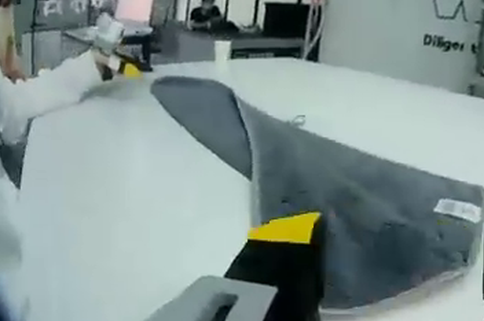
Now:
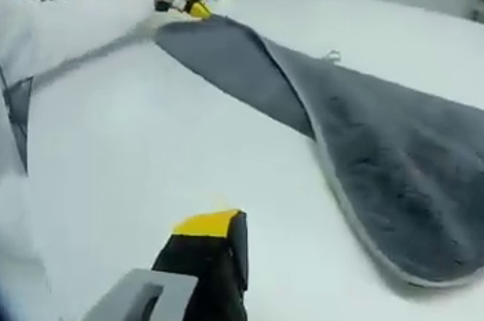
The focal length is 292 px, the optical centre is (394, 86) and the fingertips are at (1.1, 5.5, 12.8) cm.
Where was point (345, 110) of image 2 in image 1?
[281, 161]
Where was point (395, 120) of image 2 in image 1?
[328, 174]
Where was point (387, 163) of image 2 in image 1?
[303, 206]
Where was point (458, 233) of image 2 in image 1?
[350, 271]
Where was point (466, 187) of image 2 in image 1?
[375, 236]
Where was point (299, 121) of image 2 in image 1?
[245, 168]
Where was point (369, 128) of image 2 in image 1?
[296, 175]
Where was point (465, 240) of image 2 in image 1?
[355, 278]
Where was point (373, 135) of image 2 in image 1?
[297, 180]
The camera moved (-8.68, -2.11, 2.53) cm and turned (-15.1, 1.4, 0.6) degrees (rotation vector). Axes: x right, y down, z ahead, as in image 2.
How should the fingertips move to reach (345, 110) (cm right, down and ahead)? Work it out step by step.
Same point in image 1: (281, 161)
Lens distortion: too large to triangulate
Depth ≈ 30.7 cm
Right of the camera = (x − centre x) × depth ÷ focal length = (345 − 394) × 30.7 ÷ 292 = -5.2 cm
Down from the camera = (y − centre y) × depth ÷ focal length = (110 − 86) × 30.7 ÷ 292 = 2.5 cm
From the fingertips = (right, down, depth) − fingertips = (-5.2, 2.5, 30.7) − (1.1, 5.5, 12.8) = (-6.3, -3.0, 17.9) cm
Would closing now pinch that exact spot? no
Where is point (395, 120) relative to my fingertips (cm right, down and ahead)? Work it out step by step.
Same point in image 1: (328, 174)
Lens distortion: small
With the camera's turn undone = (328, 174) rotated by (15.1, -1.4, -0.6) degrees = (324, 95)
Shift in x = 324 − 395 = -71 px
Pixels from centre = 324 − 394 = -70 px
Depth = (focal length × move right − pixels from centre × move ahead) ÷ shift = (292 × (-8.68) − (-70) × 2.53) ÷ (-71) = (-2534.56 − (-177.1)) ÷ (-71) = -2357.46 ÷ (-71) = 33.2 cm
Right of the camera = (x − centre x) × depth ÷ focal length = (395 − 394) × 33.2 ÷ 292 = 0.1 cm
Down from the camera = (y − centre y) × depth ÷ focal length = (120 − 86) × 33.2 ÷ 292 = 3.9 cm
From the fingertips = (right, down, depth) − fingertips = (0.1, 3.9, 33.2) − (1.1, 5.5, 12.8) = (-1.0, -1.6, 20.4) cm
Would closing now pinch that exact spot? no
